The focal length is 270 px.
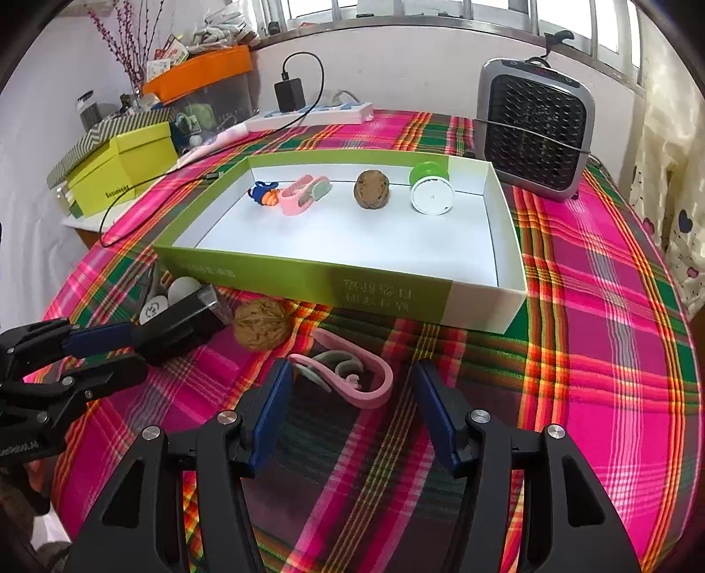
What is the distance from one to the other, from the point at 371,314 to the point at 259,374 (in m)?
0.068

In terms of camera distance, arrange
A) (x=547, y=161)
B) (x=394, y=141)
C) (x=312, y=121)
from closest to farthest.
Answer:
(x=547, y=161) → (x=394, y=141) → (x=312, y=121)

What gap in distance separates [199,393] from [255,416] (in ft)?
0.248

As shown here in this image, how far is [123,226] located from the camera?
0.287 m

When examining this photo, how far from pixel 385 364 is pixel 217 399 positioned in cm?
9.1

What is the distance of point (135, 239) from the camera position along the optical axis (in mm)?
251

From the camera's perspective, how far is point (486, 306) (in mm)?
116

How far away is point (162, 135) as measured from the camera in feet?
1.204

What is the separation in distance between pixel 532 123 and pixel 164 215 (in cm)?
41.1

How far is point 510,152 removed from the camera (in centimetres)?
19.3

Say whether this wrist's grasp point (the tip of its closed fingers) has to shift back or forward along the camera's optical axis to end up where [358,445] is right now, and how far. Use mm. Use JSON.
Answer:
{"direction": "back", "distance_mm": 22}

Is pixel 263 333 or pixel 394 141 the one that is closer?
pixel 263 333

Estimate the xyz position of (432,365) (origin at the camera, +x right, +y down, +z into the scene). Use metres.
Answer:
(0.034, 0.029, 0.106)

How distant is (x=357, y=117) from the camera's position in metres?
0.371

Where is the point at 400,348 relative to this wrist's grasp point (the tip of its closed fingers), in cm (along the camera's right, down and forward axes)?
(2.4, -1.0, 0.4)

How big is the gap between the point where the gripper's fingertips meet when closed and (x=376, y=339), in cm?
2.1

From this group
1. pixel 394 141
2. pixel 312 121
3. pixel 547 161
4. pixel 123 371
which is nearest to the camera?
pixel 123 371

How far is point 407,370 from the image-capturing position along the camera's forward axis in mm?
126

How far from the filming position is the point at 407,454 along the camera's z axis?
4.01 inches

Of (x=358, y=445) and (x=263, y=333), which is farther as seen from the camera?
(x=263, y=333)

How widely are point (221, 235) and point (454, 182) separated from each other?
0.683 ft

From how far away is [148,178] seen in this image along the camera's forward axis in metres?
0.369

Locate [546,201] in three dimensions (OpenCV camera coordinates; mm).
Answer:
(193, -93, 205)

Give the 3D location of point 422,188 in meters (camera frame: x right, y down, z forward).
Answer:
(0.052, -0.077, 0.181)

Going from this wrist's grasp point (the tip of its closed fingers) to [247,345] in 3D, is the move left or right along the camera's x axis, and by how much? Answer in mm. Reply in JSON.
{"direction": "left", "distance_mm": 53}

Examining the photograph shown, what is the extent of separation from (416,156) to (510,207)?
95mm

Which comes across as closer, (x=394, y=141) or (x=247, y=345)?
(x=247, y=345)
